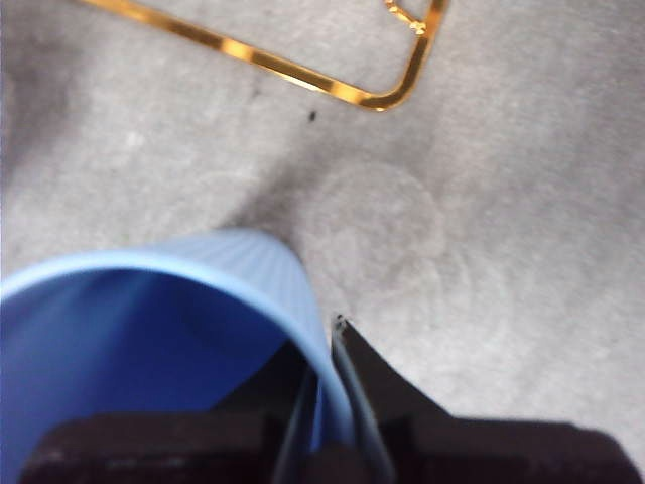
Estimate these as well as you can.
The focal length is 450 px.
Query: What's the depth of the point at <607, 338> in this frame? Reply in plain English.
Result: In this image, the depth of the point at <607, 338> is roughly 178mm.
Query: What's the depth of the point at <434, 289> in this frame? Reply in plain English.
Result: In this image, the depth of the point at <434, 289> is roughly 183mm.
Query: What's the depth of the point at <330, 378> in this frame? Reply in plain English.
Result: In this image, the depth of the point at <330, 378> is roughly 94mm.
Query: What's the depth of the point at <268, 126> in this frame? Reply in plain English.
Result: In this image, the depth of the point at <268, 126> is roughly 182mm.
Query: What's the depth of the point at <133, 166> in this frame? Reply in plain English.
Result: In this image, the depth of the point at <133, 166> is roughly 192mm.
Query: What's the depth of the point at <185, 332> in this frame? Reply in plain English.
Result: In this image, the depth of the point at <185, 332> is roughly 189mm.
